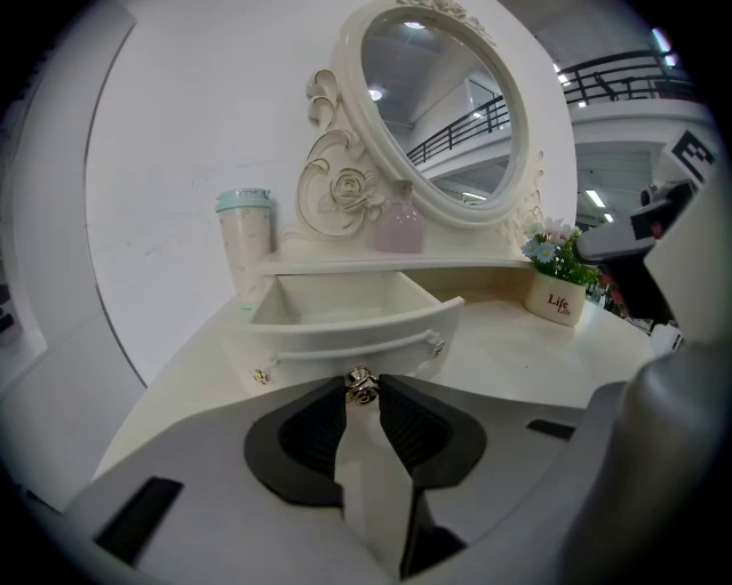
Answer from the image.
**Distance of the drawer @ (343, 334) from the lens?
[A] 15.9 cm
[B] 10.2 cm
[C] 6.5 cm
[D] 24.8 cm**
[B] 10.2 cm

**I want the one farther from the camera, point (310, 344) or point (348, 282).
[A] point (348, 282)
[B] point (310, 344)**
[A] point (348, 282)

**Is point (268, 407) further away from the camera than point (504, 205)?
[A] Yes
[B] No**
[B] No

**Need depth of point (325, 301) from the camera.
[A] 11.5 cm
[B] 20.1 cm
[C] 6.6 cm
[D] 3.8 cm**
[B] 20.1 cm

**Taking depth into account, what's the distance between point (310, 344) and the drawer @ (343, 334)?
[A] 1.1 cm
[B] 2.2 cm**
[B] 2.2 cm

